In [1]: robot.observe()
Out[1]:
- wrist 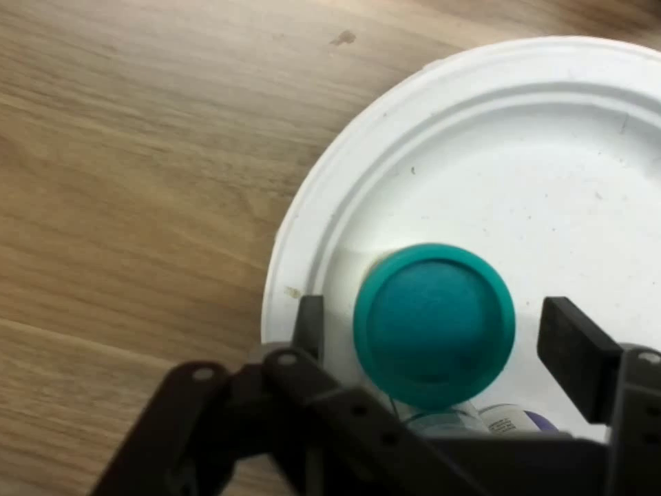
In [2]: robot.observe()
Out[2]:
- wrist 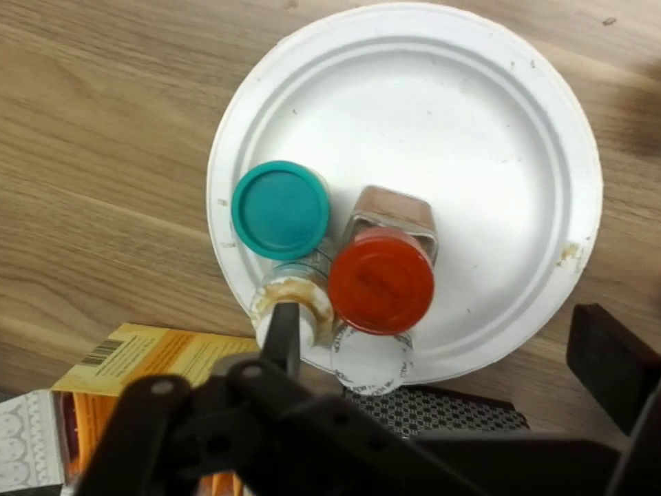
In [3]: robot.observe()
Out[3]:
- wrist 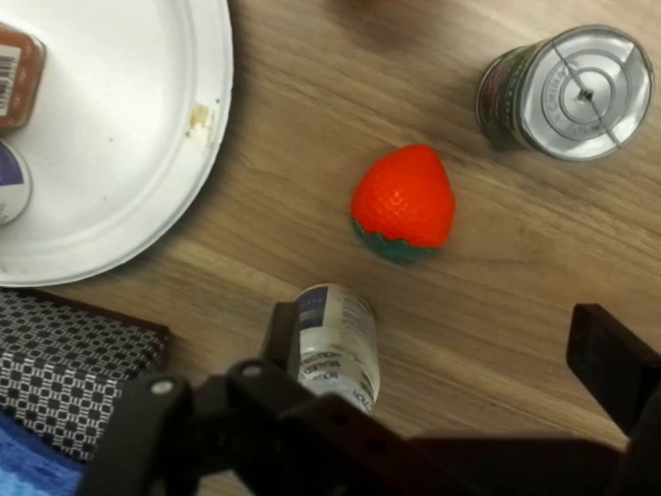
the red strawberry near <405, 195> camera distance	20.6 cm.
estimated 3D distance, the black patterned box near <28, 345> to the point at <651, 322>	29.8 cm.
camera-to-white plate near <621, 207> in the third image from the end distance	20.3 cm.
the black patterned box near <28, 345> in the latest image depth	21.7 cm.
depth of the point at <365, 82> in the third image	23.4 cm.
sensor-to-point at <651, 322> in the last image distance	25.9 cm.
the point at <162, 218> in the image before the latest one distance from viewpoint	32.6 cm.
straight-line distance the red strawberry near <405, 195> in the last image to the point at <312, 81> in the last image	7.4 cm.
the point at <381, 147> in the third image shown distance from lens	24.1 cm.
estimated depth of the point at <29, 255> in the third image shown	24.6 cm.
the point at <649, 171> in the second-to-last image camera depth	27.8 cm.
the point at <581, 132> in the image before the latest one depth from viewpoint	25.7 cm.
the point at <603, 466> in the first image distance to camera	8.5 cm.
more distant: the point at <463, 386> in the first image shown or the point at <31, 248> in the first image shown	The point at <31, 248> in the first image shown.
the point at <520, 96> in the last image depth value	17.5 cm.
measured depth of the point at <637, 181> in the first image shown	20.0 cm.
